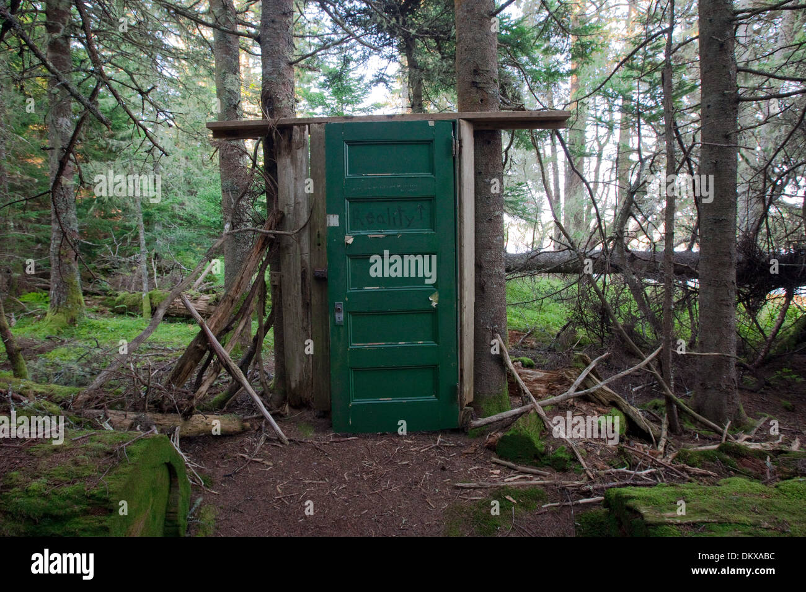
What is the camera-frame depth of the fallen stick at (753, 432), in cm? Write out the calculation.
Edge pixels: (736, 442), (767, 419)
True size across the view: about 41.9 cm
Apparent size = sqrt((767 - 736)^2 + (442 - 419)^2) = 39 px
Focal length: about 460 px
Distance = focal length * true size / apparent size = 460 * 41.9 / 39 = 494.2 cm
